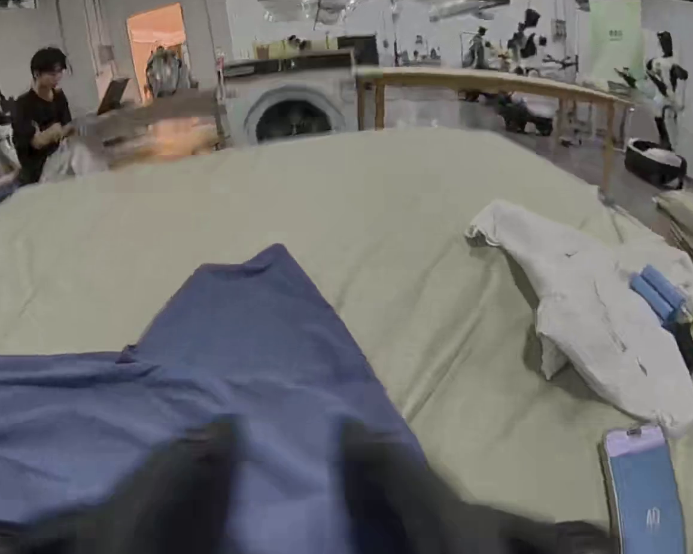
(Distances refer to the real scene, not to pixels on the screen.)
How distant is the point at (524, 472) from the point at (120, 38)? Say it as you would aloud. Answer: seven hundred forty-three centimetres
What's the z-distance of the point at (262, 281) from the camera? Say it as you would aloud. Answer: thirty-six centimetres
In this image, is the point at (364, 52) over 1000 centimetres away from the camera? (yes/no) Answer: no
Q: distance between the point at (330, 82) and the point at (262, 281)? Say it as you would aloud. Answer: one hundred twenty-eight centimetres
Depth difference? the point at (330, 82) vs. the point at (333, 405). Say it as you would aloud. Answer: one hundred nine centimetres
